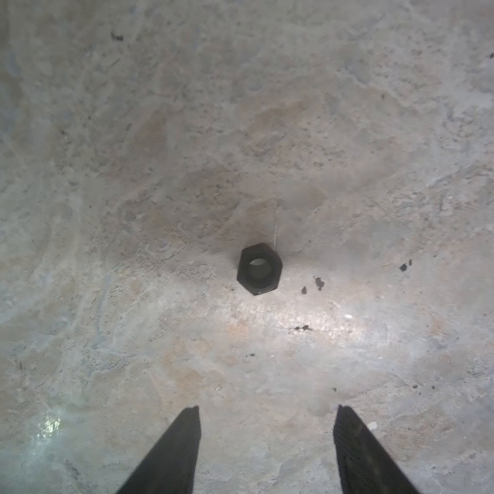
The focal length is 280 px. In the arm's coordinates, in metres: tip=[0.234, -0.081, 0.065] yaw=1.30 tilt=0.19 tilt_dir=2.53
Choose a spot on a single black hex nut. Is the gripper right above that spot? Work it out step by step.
Single black hex nut: at (260, 270)
Spot straight below the gripper: (258, 326)
Error right in the image ≈ 0.001 m
Error up in the image ≈ 0.034 m
Image right, in the arm's axes = (cos(yaw), sin(yaw)) = (cos(1.30), sin(1.30)) = (0.267, 0.964)
Image up, in the arm's axes = (-sin(yaw), cos(yaw)) = (-0.964, 0.267)
Move = error right × image right + error up × image up = 0.001 × (0.267, 0.964) + 0.034 × (-0.964, 0.267) = (-0.033, 0.010) m
New position = tip + move = (0.234, -0.081) + (-0.033, 0.010) = (0.201, -0.071) m
Length of the move = √((-0.033)² + 0.010²) = 0.034 m
Lined up (within 0.02 m)? 0.034 ≥ 0.02, so no
